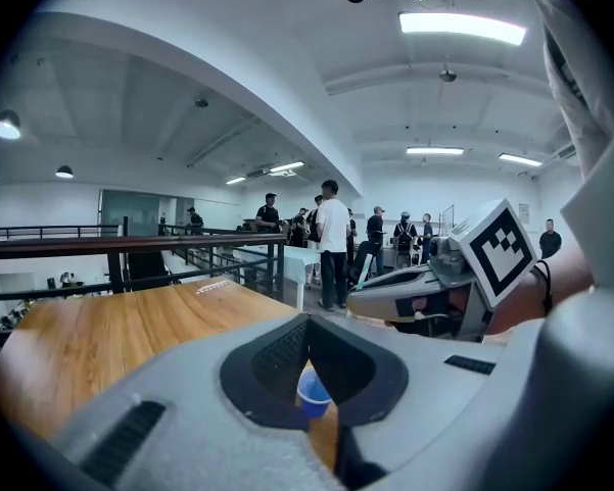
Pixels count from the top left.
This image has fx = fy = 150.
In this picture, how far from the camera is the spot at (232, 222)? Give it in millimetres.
Roughly 6361 millimetres.

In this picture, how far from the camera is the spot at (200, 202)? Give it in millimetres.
Roughly 5315 millimetres.

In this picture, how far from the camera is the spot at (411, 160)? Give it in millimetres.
Roughly 3556 millimetres.

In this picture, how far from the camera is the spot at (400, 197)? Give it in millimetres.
Roughly 4033 millimetres.

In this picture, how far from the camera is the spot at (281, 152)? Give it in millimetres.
Roughly 4335 millimetres.

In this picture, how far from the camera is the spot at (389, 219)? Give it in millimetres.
Roughly 4267 millimetres.

